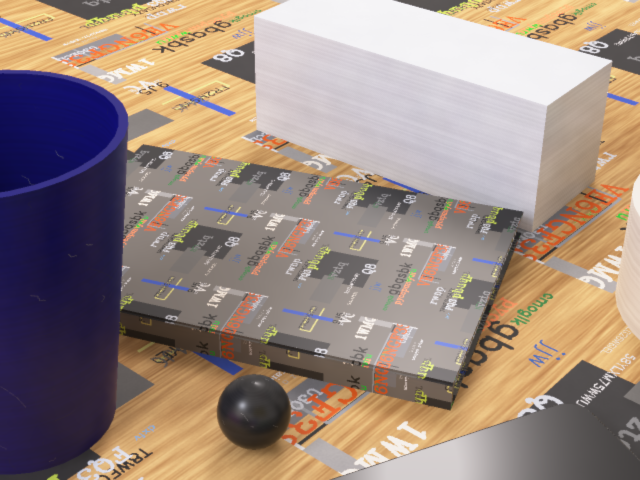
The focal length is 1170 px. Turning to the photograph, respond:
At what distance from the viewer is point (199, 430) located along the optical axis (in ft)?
1.36

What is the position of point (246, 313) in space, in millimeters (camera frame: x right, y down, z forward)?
(-29, 29, 455)

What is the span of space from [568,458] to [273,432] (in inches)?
3.93

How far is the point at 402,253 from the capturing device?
49.3cm

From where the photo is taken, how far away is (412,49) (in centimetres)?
54.9

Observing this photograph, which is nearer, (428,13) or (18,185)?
(18,185)

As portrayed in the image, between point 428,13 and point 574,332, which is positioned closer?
point 574,332

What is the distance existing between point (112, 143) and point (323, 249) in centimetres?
15.8

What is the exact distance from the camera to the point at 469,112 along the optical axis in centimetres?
52.5

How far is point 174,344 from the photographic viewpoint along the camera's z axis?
0.46 m

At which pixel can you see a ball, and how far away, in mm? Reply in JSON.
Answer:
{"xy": [253, 411], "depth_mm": 392}

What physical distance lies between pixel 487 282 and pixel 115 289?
0.16 metres

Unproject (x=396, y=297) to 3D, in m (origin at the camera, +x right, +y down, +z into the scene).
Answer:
(0.031, 0.023, 0.465)

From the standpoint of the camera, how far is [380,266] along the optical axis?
48.4 cm

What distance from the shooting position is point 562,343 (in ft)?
1.51

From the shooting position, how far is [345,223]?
1.685ft

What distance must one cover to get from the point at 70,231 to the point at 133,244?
5.93 inches

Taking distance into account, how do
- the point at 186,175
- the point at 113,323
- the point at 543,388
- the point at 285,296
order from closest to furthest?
the point at 113,323 < the point at 543,388 < the point at 285,296 < the point at 186,175
